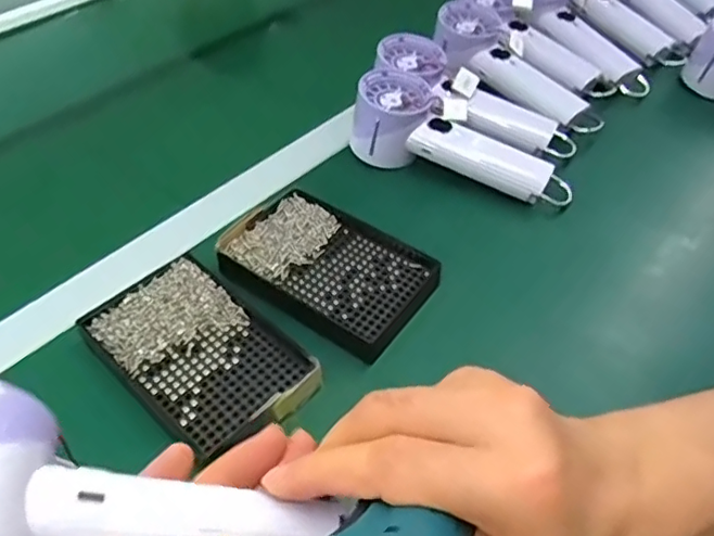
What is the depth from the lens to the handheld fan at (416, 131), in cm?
51.4
